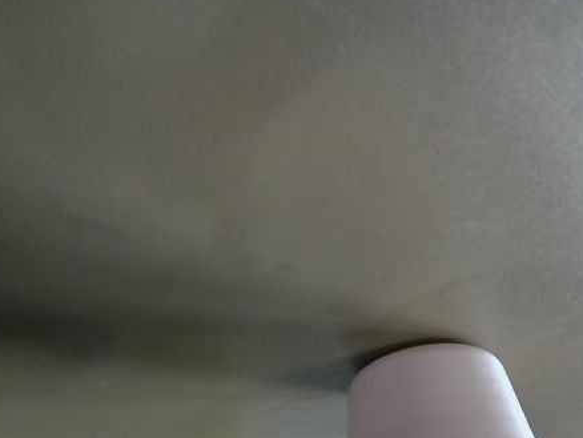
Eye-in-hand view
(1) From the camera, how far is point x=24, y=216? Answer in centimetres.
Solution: 14.3 centimetres
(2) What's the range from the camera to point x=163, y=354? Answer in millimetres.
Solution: 203 millimetres
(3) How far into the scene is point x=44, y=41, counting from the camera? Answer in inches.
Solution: 4.2 inches
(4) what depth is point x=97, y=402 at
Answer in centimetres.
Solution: 22.9 centimetres
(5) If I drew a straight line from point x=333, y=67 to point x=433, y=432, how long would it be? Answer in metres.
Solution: 0.117 metres
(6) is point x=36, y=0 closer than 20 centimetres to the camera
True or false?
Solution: True
